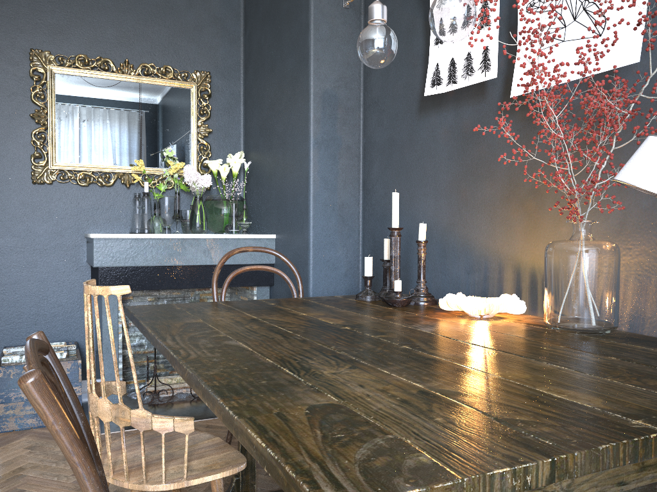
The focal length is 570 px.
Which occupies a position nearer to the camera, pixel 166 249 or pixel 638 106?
pixel 638 106

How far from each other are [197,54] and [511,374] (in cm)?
328

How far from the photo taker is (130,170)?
350 cm

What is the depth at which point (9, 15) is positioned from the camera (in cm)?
322

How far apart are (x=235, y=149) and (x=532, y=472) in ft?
11.3

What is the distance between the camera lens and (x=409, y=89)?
102 inches

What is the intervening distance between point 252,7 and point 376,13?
7.91 ft

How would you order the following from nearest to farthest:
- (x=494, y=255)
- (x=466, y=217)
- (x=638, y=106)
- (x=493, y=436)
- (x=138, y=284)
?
(x=493, y=436), (x=638, y=106), (x=494, y=255), (x=466, y=217), (x=138, y=284)

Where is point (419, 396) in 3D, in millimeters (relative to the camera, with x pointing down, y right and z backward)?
(219, 140, -879)

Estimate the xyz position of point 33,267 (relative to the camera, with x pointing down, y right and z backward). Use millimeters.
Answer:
(72, -1721, -3313)

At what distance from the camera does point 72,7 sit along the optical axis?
11.0ft

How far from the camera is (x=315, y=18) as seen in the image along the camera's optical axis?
2.85 meters

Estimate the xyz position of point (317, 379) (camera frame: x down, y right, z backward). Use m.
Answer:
(0.21, -0.02, -0.98)

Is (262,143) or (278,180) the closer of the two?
(278,180)

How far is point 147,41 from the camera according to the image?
3.55m

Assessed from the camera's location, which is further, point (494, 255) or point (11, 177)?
point (11, 177)

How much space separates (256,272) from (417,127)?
1.30 m

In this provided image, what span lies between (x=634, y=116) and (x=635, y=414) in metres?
0.95

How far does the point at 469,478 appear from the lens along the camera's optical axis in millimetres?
586

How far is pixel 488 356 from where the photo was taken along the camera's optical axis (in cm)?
117

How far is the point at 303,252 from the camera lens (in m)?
2.95

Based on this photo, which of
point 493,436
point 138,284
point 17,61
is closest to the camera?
point 493,436

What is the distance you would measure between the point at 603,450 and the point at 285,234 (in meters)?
2.59
